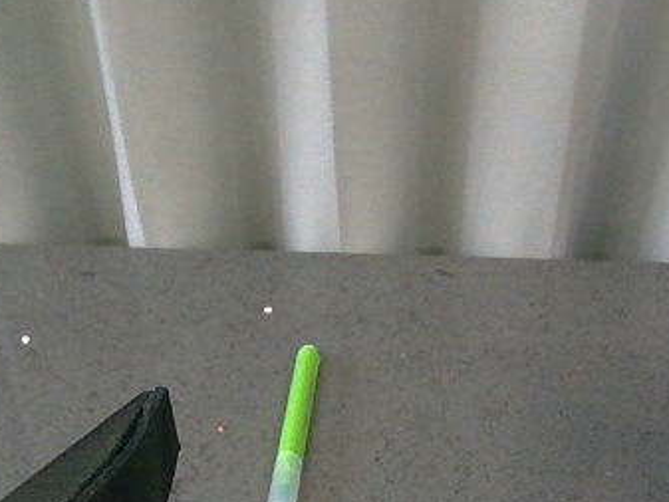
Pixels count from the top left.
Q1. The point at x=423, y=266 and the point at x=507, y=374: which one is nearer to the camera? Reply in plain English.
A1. The point at x=507, y=374 is nearer the lens.

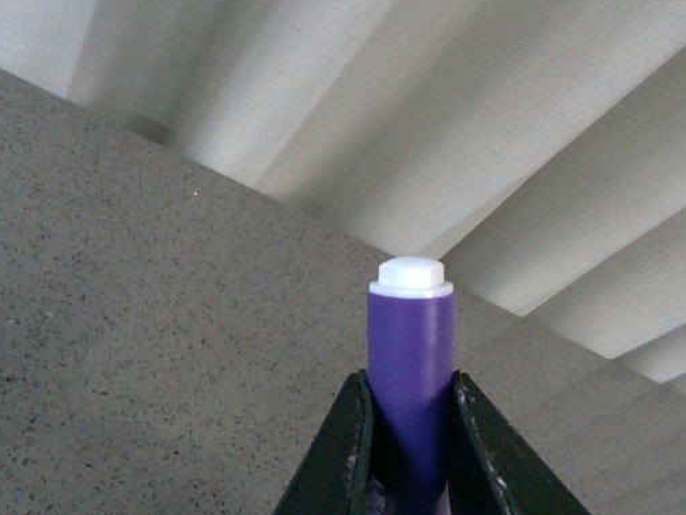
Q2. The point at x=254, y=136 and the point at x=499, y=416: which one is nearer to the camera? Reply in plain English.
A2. The point at x=499, y=416 is nearer the lens.

